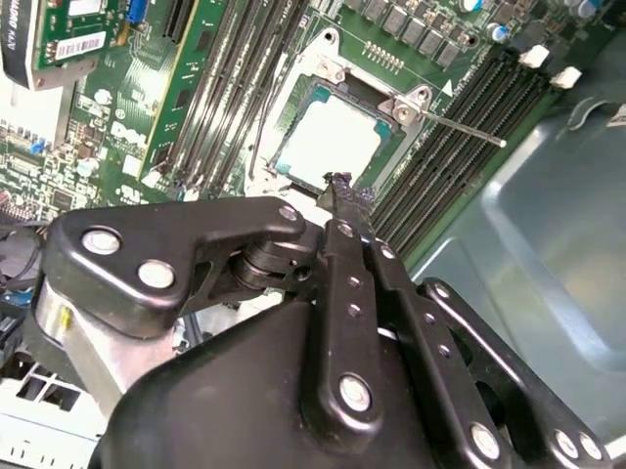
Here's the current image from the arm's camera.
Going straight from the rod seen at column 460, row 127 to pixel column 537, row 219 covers 0.06 metres.
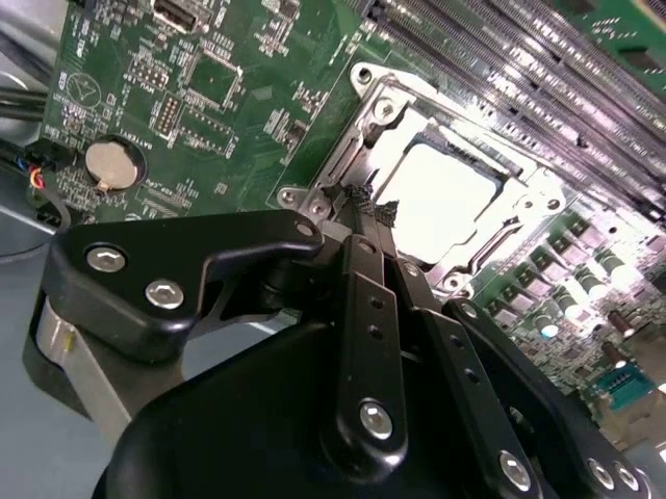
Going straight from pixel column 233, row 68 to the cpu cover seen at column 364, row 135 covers 0.05 metres.
